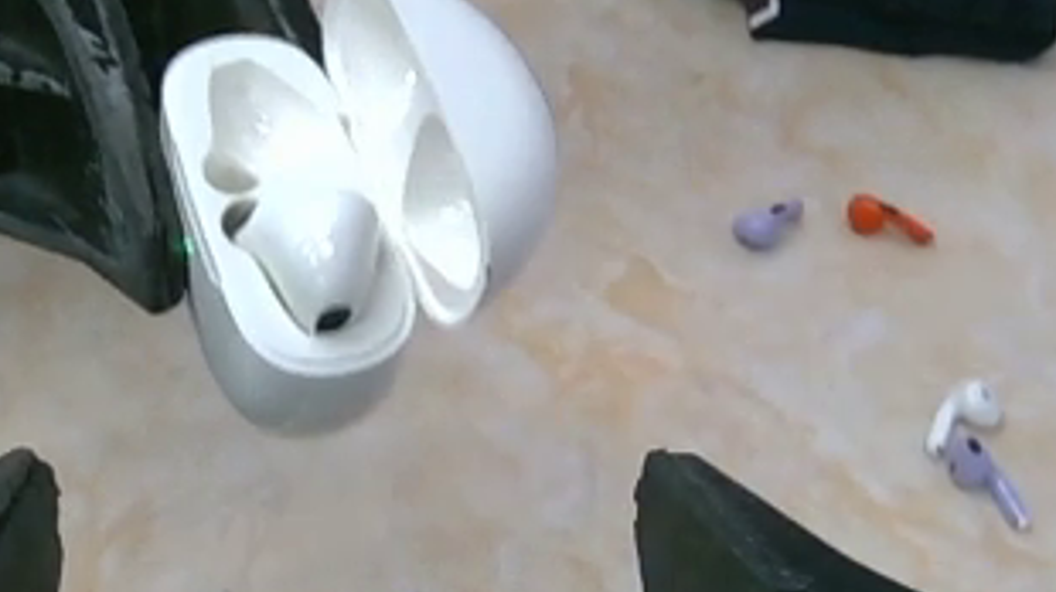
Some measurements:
**Question:** To pick up the white earbud at <311, 236>, how wide is it across? (Unit: cm) Answer in JSON.
**Answer:** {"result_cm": 1.3}

**Question:** Can you tell how far the white charging case at <427, 117> is from the camera? (Unit: cm) Answer in JSON.
**Answer:** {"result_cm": 14.1}

